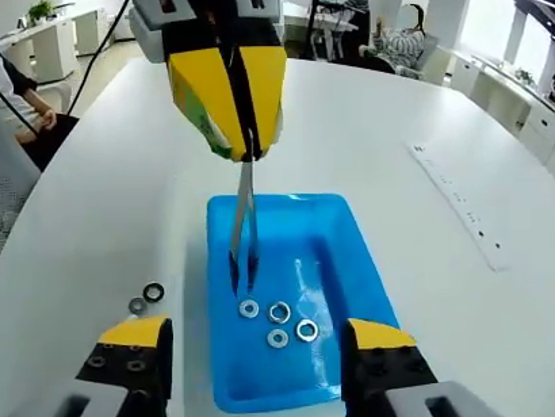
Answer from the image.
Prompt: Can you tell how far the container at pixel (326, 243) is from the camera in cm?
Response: 27.1 cm

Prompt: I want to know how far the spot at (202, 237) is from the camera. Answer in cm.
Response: 26.6 cm

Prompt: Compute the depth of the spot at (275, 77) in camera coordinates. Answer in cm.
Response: 10.7 cm

